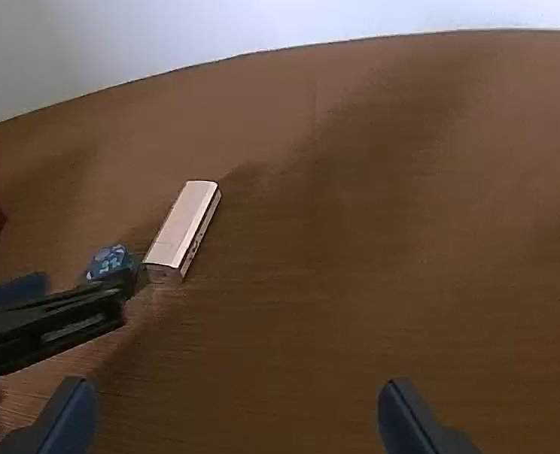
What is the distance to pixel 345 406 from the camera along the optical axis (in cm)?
23.7

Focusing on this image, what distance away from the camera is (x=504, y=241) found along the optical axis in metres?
0.29

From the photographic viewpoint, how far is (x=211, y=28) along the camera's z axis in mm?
560

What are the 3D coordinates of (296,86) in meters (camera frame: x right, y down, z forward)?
(0.019, -0.154, 0.491)

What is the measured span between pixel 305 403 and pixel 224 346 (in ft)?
0.22

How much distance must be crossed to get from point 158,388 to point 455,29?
0.52 metres

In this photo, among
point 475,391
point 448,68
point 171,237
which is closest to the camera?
point 475,391

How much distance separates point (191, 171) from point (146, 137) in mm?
106

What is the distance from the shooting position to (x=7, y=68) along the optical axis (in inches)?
24.60

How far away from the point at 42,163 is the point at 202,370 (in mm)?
400

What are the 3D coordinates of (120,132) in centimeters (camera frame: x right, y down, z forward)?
(-19.0, -11.5, 52.4)

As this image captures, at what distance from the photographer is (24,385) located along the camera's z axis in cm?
29.1

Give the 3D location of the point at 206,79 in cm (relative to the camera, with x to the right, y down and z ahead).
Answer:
(-9.1, -18.8, 56.1)

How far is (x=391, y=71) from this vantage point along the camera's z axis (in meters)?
0.48

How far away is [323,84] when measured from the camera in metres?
0.48

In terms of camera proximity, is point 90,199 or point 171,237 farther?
point 90,199

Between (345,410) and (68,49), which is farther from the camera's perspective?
(68,49)

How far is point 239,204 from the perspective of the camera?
37.6 centimetres

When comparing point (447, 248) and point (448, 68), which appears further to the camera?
point (448, 68)

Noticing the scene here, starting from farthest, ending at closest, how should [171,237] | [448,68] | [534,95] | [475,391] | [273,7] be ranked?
[273,7]
[448,68]
[534,95]
[171,237]
[475,391]

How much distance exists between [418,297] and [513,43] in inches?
15.15

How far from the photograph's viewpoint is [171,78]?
0.59 meters

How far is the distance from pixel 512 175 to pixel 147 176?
0.33m
